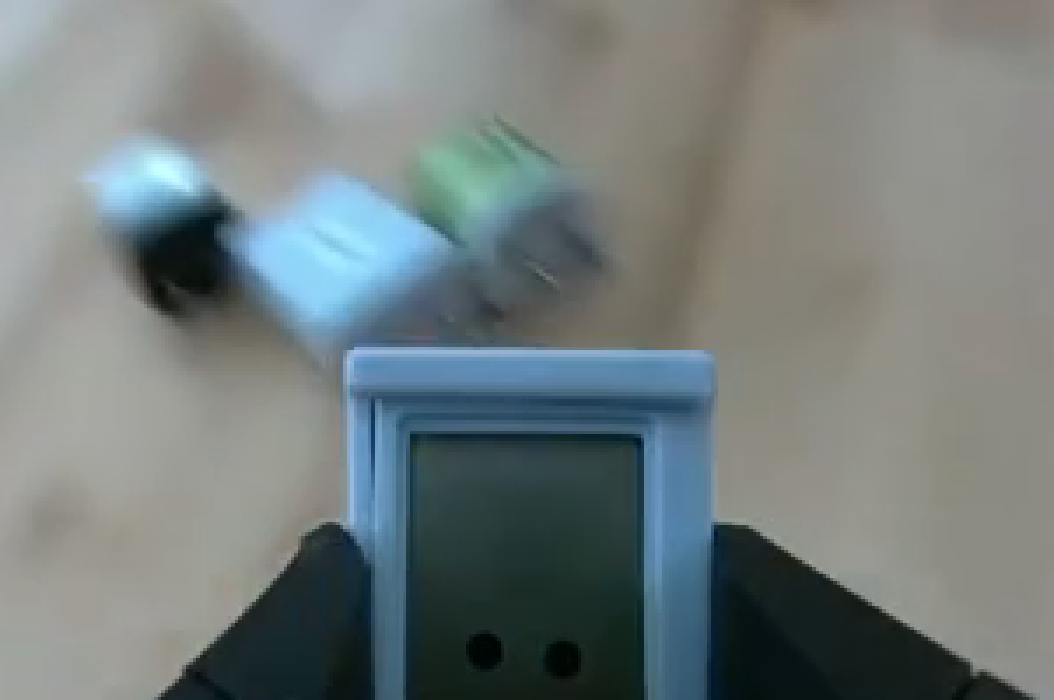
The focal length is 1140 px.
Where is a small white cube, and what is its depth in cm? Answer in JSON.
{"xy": [355, 274], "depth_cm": 24.9}
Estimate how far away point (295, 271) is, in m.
0.26
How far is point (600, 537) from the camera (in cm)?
10.3
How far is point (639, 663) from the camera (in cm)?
10.0
